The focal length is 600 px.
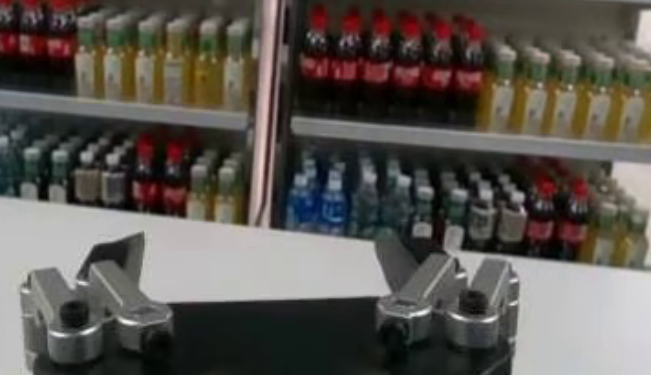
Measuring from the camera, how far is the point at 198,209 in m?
1.47

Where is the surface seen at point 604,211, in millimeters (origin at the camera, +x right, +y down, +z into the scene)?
(628, 51, 1419)

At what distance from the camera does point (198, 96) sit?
4.590 ft

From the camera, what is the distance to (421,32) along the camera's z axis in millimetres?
1389

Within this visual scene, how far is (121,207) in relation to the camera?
1474 mm

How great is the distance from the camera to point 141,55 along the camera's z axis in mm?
1364

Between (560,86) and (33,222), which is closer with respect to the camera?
(33,222)

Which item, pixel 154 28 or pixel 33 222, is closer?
pixel 33 222

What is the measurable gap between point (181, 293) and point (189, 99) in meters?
0.98

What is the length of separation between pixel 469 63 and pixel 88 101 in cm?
88.4

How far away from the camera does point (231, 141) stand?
1.60 metres

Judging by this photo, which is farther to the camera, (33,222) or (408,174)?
(408,174)

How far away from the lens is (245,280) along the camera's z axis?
20.48 inches

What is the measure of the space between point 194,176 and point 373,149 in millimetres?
486

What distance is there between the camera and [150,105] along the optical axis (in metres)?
1.39

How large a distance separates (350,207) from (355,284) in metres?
0.93

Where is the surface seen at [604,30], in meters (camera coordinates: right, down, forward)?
(0.737, -0.420, 1.630)

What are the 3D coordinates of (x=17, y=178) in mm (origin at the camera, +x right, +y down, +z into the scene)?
(-782, -22, 1454)

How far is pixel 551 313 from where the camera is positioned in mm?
536

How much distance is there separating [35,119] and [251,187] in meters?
0.71

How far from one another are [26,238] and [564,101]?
1.17 meters
